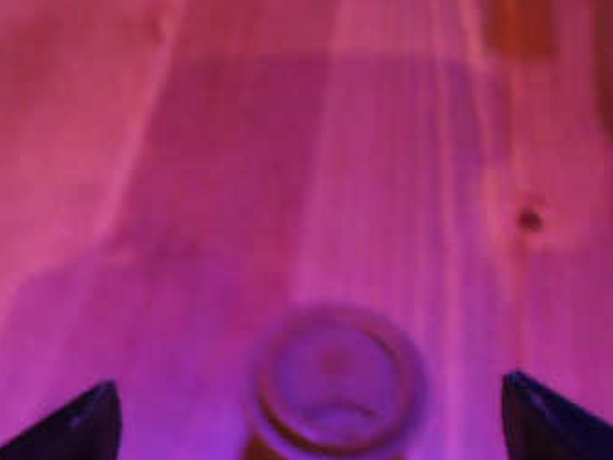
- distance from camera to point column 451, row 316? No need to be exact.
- 18 centimetres.
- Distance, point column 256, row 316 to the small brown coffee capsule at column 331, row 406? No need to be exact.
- 4 centimetres.
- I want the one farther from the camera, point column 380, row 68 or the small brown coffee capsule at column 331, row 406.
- Point column 380, row 68.
